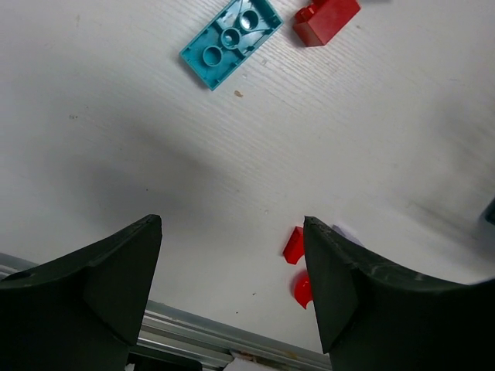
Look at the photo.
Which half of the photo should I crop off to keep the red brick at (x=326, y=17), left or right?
Left
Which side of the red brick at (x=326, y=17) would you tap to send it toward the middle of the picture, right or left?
Right
